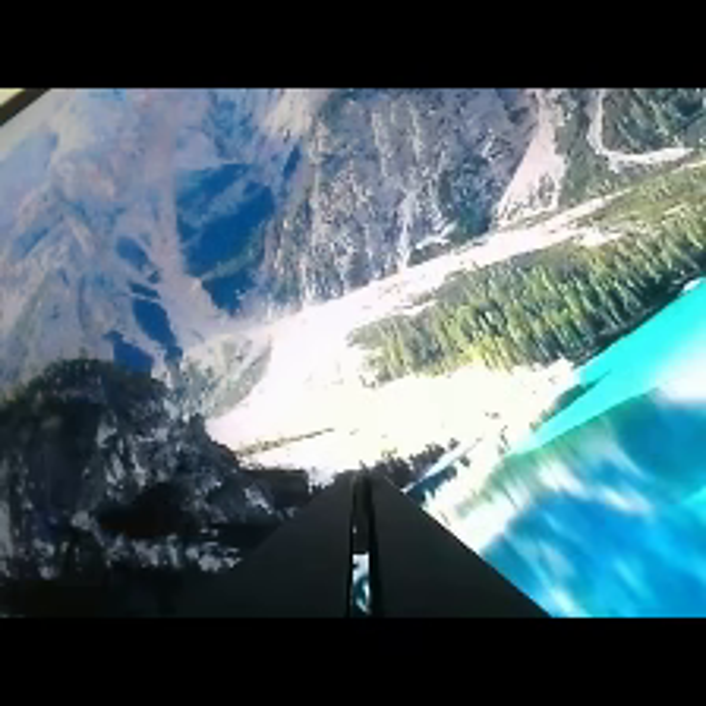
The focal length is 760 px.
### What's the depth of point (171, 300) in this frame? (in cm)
67.6

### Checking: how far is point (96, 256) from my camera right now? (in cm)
72.6

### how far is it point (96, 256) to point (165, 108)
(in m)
0.155

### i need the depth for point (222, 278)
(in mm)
653

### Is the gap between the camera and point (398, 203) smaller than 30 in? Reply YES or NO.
YES

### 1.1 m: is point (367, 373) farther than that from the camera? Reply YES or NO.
NO

